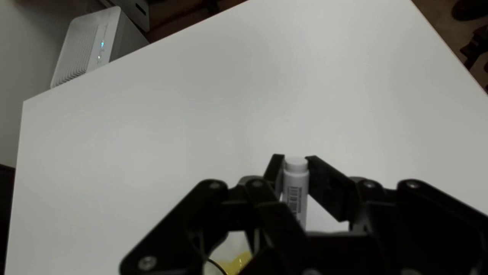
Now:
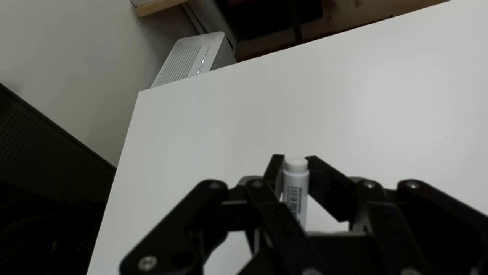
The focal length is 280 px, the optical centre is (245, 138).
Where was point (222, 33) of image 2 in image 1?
[117, 9]
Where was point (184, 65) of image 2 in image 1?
[83, 50]
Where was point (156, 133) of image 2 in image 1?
[46, 146]
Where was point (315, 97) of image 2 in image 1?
[188, 92]
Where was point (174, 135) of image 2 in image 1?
[64, 146]
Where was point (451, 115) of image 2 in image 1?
[292, 99]
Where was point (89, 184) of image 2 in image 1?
[3, 197]
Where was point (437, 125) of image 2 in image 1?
[280, 110]
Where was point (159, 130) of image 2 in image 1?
[49, 142]
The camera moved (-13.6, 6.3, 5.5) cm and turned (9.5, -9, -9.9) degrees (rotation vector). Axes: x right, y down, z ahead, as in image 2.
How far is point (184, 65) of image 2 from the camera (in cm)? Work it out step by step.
In image 1: (83, 50)
Lens distortion: small
With the camera's turn undone = (83, 50) rotated by (-9.5, 9, 9.9) degrees = (154, 83)
Disparity in x = 154 - 184 = -30 px
Pixels from centre = 154 - 245 = -91 px
Depth = (focal length * move right - pixels from centre * move ahead) / disparity = (280 * (-13.6) - (-91) * 5.5) / (-30) = (-3808 - (-500.5)) / (-30) = -3307.5 / (-30) = 110.2 cm
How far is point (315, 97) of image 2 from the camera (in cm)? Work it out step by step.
In image 1: (188, 92)
Lens distortion: small
With the camera's turn undone = (188, 92) rotated by (-9.5, 9, 9.9) degrees = (238, 134)
Disparity in x = 238 - 315 = -77 px
Pixels from centre = 238 - 245 = -7 px
Depth = (focal length * move right - pixels from centre * move ahead) / disparity = (280 * (-13.6) - (-7) * 5.5) / (-77) = (-3808 - (-38.5)) / (-77) = -3769.5 / (-77) = 49.0 cm
